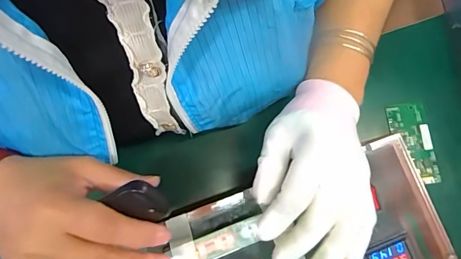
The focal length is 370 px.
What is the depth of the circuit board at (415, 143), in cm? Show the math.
Opposite edges: (404, 103), (426, 184)
True size ≈ 10.1 cm
Size in pixels = √((426 - 404)² + (184 - 103)²) = 84 px
Distance from the camera = focal length · true size / size in pixels = 370 · 10.1 / 84 = 44.5 cm
